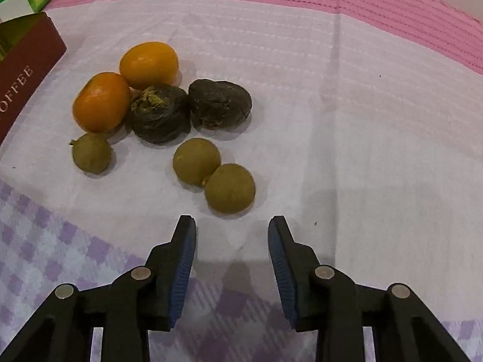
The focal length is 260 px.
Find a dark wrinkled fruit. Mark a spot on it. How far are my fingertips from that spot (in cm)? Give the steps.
Where the fingertips would meet: at (234, 229), depth ≈ 12.9 cm
Dark wrinkled fruit: at (220, 105), depth ≈ 13.6 cm
Forward = object depth − fingertip depth = 13.6 − 12.9 = 0.7 cm
Right of the fingertips ≈ -0.7 cm
Down from the fingertips ≈ -6.4 cm
Total distance = √(forward² + right² + down²) = √(0.7² + (-0.7)² + (-6.4)²) = 6.5 cm
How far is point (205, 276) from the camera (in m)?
0.119
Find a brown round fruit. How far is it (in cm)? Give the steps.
Pixel: (229, 189)
Edges: (204, 188), (255, 188)
Apparent size = 255 − 204 = 51 px
Actual size ≈ 2.4 cm
Depth = focal length × actual size / apparent size = 260 × 2.4 / 51 = 12.2 cm
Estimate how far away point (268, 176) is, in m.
0.143
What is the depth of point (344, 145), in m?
0.150
